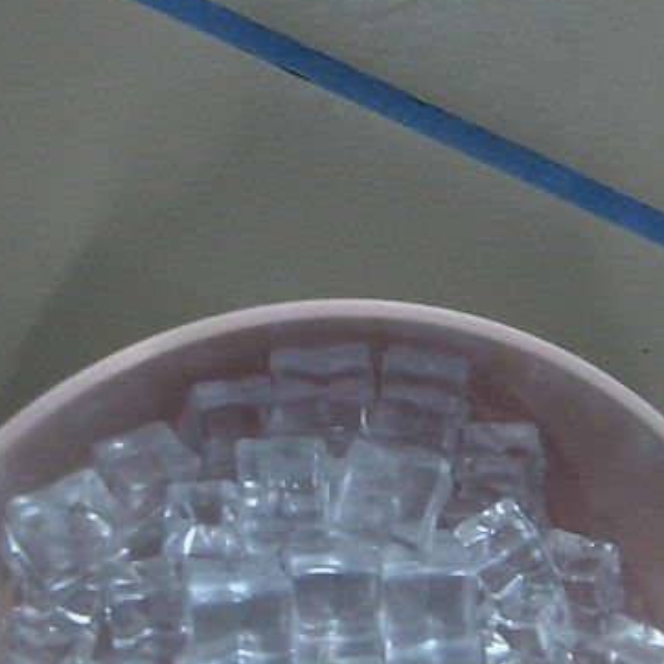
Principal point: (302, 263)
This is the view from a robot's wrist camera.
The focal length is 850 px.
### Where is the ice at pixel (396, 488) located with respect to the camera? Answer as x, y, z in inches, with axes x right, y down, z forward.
0.9, 2.1, 8.0

